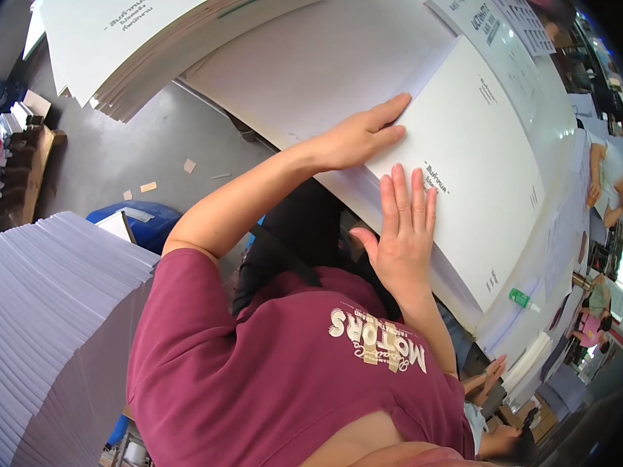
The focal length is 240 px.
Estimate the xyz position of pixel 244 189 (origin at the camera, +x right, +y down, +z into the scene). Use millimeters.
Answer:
(-75, -50, 262)

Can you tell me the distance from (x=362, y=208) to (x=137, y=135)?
3.753 feet

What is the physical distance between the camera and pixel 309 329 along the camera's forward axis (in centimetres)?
21.2

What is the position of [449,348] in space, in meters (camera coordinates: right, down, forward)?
(0.245, 0.195, 0.332)

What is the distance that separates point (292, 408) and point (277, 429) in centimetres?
2.0

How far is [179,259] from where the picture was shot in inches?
9.21

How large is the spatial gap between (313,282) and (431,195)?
0.238 m

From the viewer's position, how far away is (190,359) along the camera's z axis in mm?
135

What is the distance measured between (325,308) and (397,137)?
8.25 inches

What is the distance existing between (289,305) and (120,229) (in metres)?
0.555

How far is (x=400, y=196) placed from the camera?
271mm

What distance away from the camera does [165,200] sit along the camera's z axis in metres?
0.990

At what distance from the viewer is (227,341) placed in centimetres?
17.1

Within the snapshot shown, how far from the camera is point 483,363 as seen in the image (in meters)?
2.227

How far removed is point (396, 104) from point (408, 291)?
9.43 inches

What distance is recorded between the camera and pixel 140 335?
0.510 ft

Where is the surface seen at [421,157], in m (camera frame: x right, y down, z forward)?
(0.145, -0.098, 0.278)

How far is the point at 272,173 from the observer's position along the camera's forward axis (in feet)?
0.841
